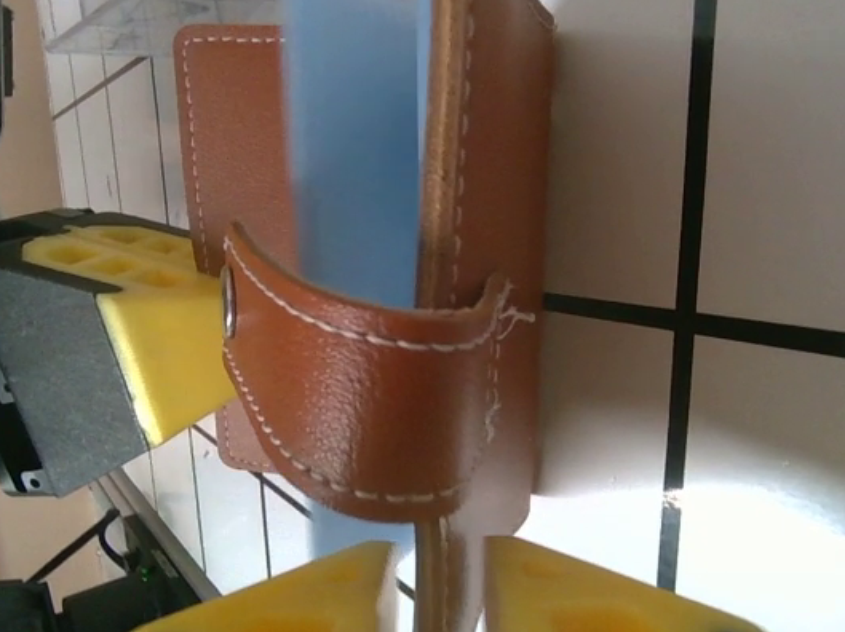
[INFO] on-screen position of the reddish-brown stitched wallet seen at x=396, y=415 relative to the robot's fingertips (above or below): above
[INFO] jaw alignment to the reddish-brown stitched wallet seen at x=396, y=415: 0.5 cm left, then 3.6 cm up
